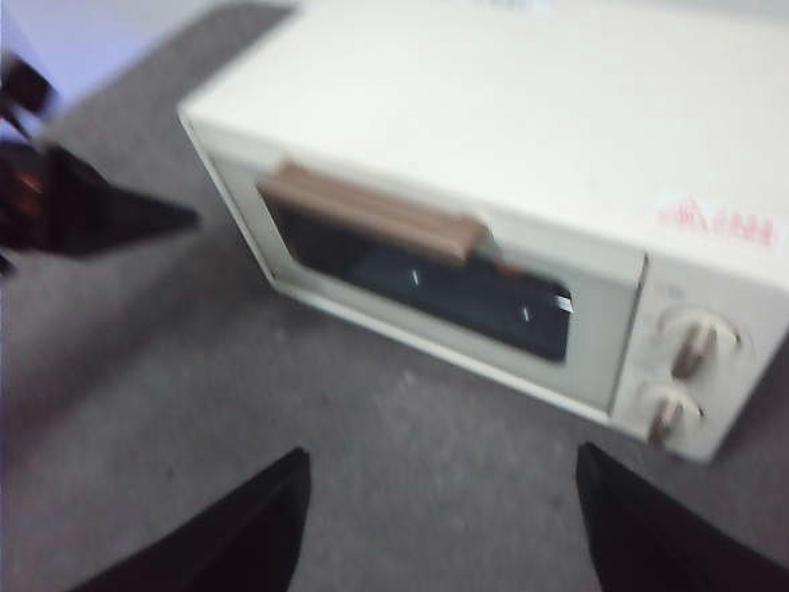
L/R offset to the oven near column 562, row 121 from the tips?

6.5 cm right.

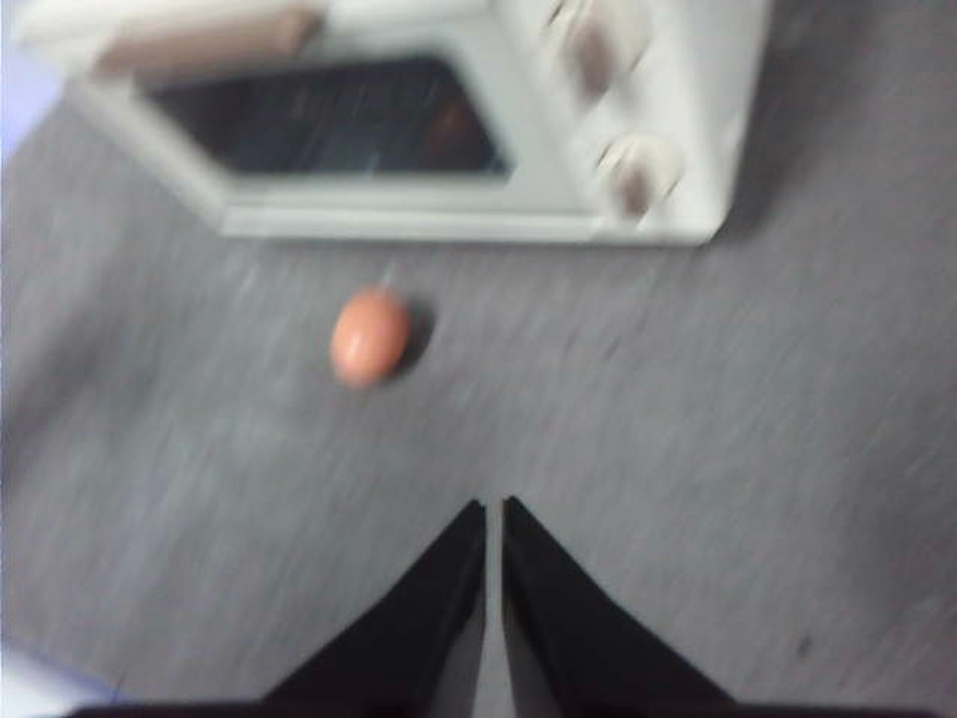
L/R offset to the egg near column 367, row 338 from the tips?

7.1 cm left.

